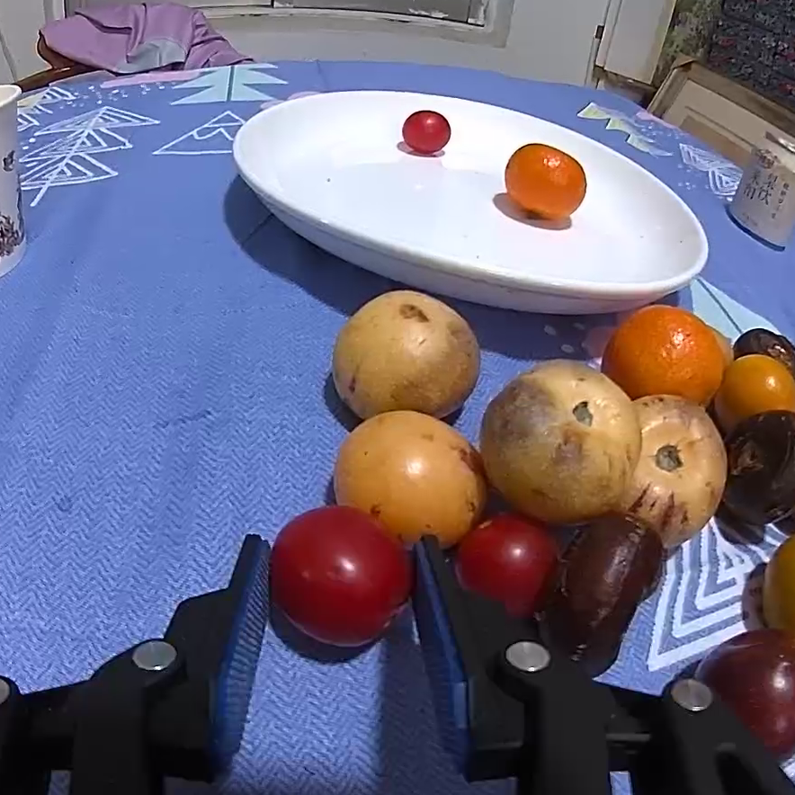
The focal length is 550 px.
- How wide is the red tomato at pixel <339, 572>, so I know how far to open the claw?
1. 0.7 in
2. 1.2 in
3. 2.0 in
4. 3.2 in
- 2
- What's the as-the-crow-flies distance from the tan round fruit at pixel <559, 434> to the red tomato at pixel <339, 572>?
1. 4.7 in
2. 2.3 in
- 2
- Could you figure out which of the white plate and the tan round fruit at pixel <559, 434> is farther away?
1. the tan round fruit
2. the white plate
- 2
